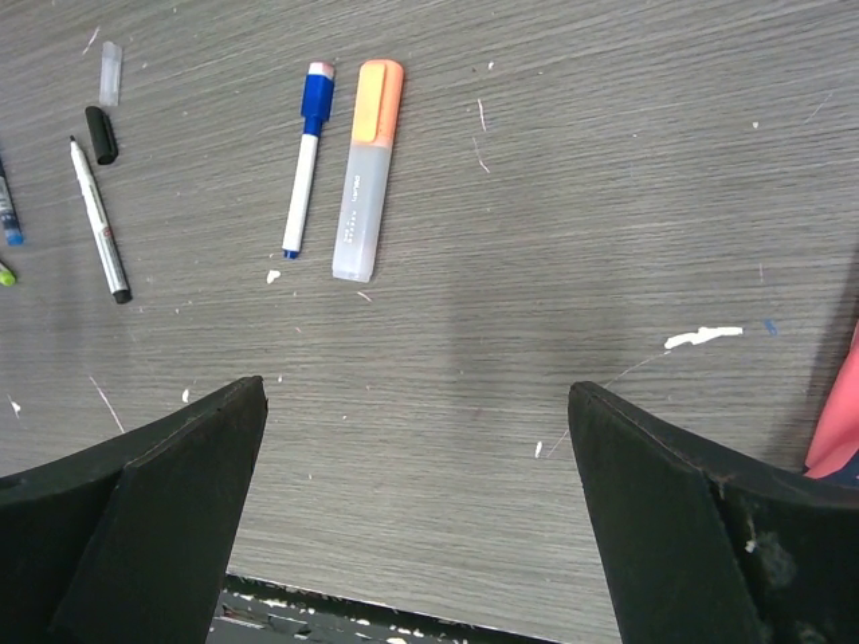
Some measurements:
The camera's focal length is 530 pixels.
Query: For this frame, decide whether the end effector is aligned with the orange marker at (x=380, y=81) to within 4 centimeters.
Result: yep
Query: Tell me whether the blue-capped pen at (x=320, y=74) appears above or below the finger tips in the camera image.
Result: above
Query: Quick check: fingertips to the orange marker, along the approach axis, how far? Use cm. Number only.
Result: 19.0
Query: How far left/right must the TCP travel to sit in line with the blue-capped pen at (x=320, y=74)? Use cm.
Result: left: 5.5
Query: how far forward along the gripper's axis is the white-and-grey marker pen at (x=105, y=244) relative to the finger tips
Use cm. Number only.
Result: 19.9
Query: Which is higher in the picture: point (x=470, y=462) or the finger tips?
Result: the finger tips
